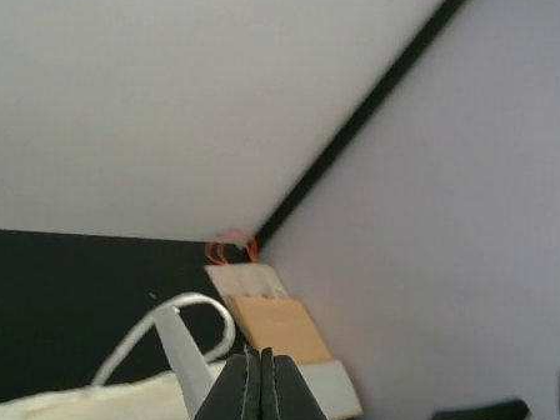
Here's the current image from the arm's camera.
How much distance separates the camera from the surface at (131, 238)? 922 millimetres
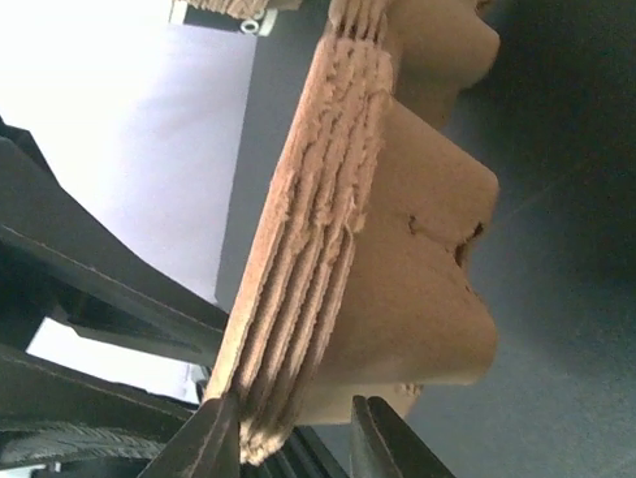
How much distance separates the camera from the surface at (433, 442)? 210 millimetres
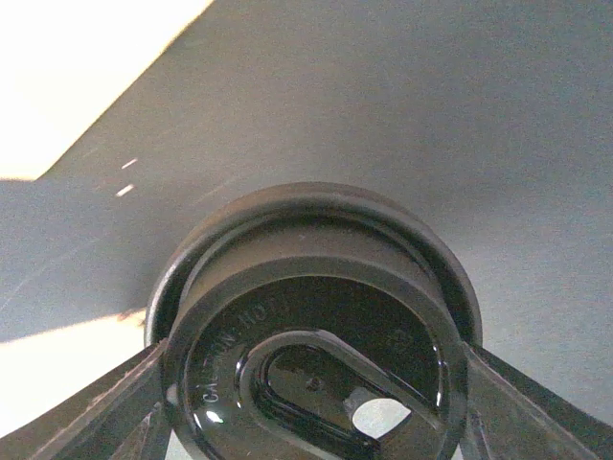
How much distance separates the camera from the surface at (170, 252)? 240 millimetres
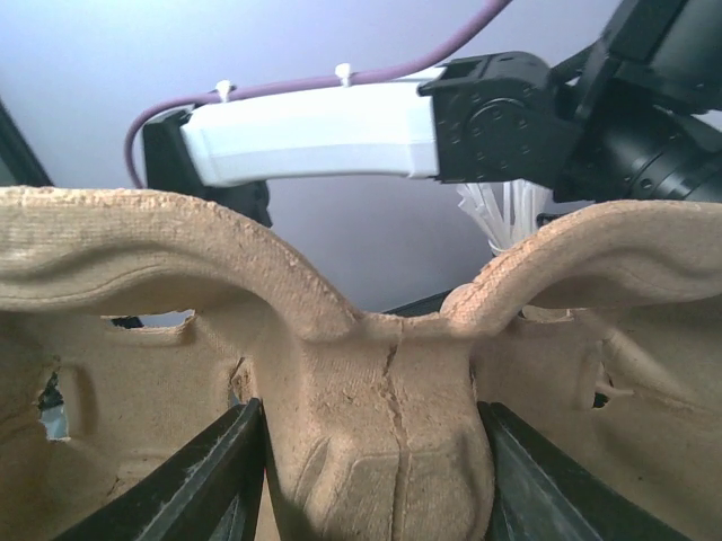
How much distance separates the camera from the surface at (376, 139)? 264 millimetres
